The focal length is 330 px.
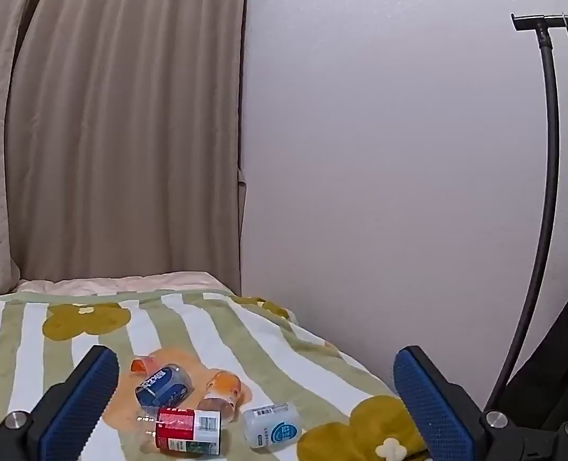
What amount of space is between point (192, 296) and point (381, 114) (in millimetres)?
742

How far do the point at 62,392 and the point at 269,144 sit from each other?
3.752 ft

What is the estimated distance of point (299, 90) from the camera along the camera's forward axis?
0.996 metres

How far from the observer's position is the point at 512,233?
19.66 inches

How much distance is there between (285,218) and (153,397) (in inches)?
29.57

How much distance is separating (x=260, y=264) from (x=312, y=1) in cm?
97.1

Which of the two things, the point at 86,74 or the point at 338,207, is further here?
the point at 86,74

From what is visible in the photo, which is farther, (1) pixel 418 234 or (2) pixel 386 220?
(2) pixel 386 220

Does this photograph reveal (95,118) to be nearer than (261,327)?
No

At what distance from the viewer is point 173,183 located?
4.058 ft

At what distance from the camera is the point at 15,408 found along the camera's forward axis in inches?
13.74

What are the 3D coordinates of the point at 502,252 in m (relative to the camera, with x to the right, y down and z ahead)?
(0.414, 0.032, 0.517)

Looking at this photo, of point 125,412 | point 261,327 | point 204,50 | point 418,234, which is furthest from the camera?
point 204,50

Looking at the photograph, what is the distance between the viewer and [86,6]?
884 millimetres

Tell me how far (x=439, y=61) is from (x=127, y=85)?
1.066 m

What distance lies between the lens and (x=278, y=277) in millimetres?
1141

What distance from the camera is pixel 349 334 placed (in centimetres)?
85.6

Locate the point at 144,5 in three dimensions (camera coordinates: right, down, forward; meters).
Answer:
(-0.545, -0.957, 1.034)

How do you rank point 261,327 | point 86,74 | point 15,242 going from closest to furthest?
point 261,327 < point 15,242 < point 86,74

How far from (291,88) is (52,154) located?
0.873m

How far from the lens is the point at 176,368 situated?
50.4 centimetres

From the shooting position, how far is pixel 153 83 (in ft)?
3.622

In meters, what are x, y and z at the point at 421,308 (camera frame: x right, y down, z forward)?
(0.309, 0.168, 0.673)
